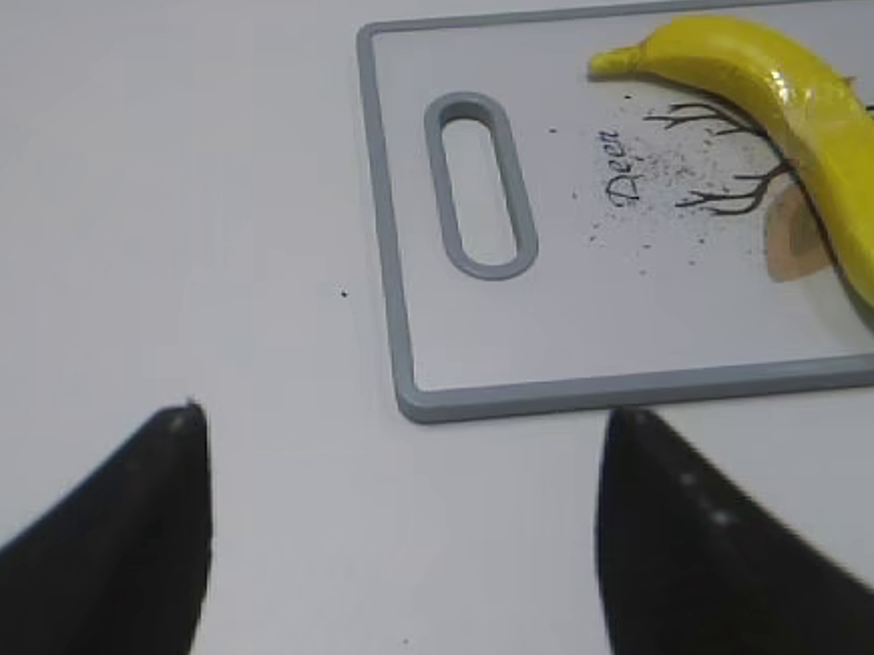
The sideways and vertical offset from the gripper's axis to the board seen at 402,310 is 0.2 cm right and 10.4 cm down.
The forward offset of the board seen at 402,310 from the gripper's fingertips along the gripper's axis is 26.4 cm.
